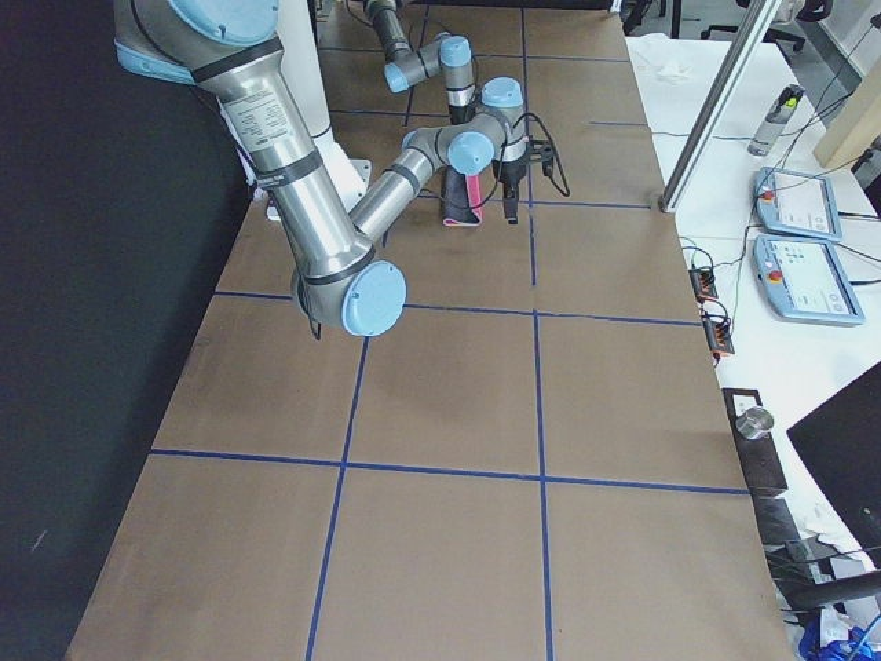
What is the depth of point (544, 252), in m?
1.355
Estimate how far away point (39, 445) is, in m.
0.850
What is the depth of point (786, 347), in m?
1.304
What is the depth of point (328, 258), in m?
0.729
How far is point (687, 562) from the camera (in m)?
0.918
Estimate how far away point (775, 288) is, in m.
1.374
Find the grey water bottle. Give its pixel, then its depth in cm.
(782, 109), 165.0 cm
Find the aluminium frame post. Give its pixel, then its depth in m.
(716, 121), 1.184 m
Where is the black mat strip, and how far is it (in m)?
(764, 473), 1.052 m
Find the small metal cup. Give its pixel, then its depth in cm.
(750, 423), 108.3 cm
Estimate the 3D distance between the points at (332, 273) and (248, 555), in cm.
57.0
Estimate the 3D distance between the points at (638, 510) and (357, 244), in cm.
72.7
